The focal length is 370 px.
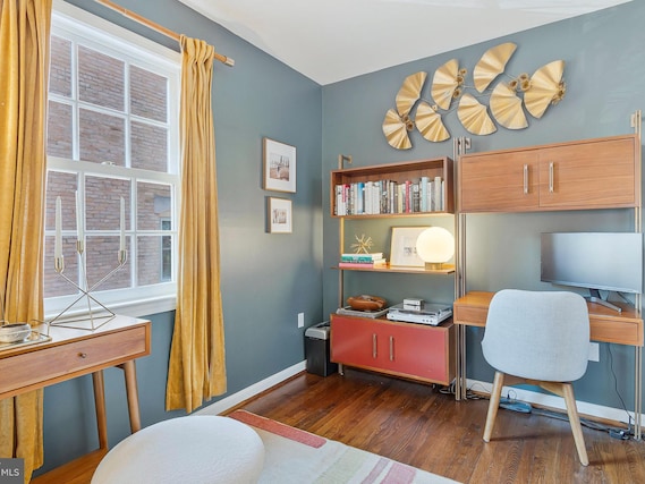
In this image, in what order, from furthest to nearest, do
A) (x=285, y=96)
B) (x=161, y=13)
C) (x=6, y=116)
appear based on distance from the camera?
(x=285, y=96), (x=161, y=13), (x=6, y=116)

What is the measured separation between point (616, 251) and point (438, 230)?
3.45 feet

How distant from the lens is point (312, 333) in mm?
3192

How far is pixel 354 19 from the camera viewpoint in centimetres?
246

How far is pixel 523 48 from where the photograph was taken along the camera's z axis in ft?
8.63

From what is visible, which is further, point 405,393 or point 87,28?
point 405,393

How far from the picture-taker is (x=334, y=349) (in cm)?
302

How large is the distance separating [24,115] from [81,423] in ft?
4.65

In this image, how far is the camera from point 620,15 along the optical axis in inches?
93.1

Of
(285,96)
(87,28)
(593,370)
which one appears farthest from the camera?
(285,96)

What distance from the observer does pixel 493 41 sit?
2724 mm

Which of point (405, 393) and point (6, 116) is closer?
point (6, 116)

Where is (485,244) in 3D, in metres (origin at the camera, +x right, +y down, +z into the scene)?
(1.21, 0.02, 2.77)

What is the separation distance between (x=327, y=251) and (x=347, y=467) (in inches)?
76.7

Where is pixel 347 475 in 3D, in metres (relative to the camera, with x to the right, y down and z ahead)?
(0.12, 1.15, 1.81)

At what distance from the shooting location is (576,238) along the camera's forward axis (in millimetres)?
2310

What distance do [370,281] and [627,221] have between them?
5.90ft

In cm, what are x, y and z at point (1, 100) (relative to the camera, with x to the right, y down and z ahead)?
(-128, -56, 141)

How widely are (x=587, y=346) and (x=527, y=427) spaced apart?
0.72 metres

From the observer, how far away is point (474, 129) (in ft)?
9.16

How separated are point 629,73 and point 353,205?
1936 mm

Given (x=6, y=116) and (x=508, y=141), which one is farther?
(x=508, y=141)

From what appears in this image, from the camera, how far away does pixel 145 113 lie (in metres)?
2.09
